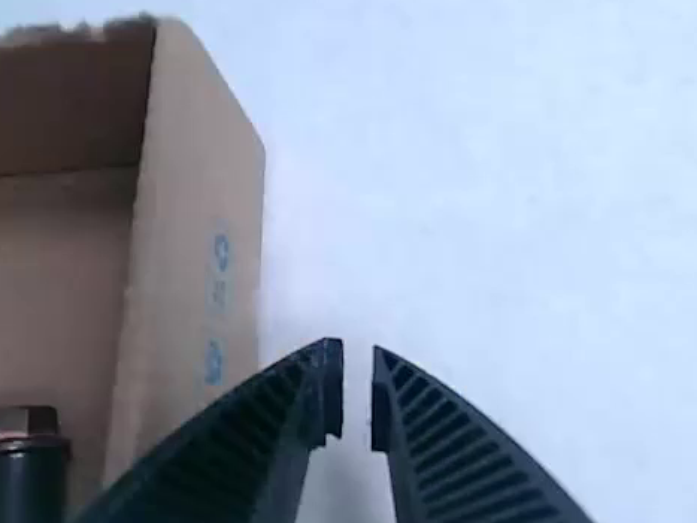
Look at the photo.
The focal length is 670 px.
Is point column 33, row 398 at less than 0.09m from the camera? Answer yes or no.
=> no
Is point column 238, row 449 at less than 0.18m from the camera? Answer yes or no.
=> yes
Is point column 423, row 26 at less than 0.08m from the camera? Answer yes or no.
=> no
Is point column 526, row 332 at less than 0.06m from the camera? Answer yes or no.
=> no
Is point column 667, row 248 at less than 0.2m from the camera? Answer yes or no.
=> yes
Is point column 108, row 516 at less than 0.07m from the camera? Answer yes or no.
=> no
